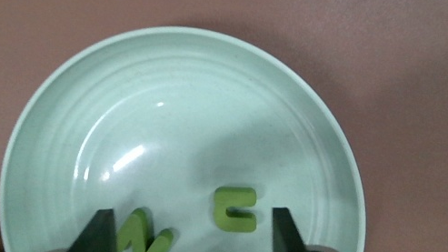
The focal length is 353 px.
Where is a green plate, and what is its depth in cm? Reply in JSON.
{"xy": [170, 108], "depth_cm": 20.5}
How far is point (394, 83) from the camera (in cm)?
19.4
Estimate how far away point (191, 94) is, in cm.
20.2
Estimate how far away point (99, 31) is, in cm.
21.6
